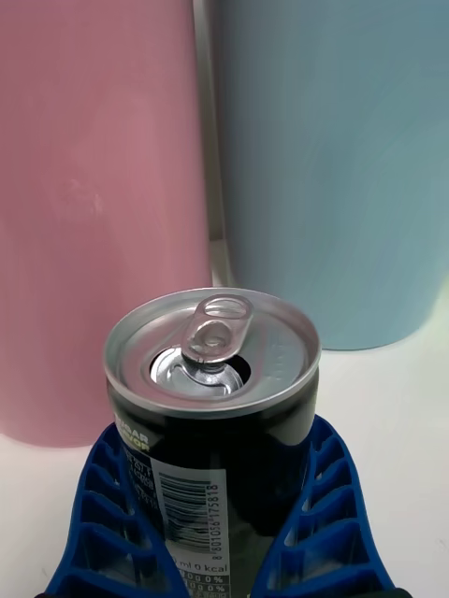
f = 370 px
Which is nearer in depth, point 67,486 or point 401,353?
point 67,486
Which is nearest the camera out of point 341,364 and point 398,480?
point 398,480
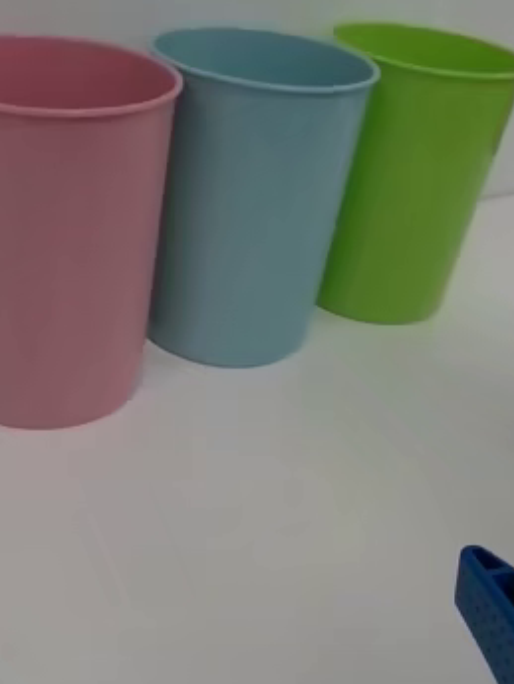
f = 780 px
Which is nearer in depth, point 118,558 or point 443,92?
point 118,558
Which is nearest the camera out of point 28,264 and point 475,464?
point 28,264
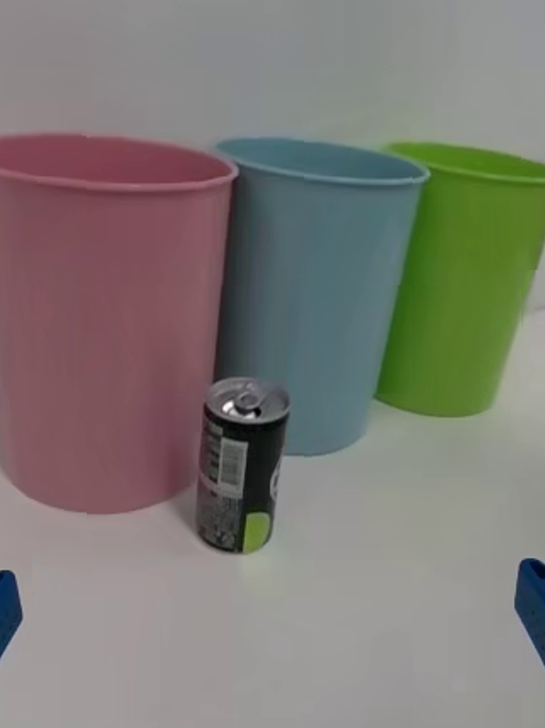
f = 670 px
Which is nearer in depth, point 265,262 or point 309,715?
point 309,715
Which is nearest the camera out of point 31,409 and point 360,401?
point 31,409
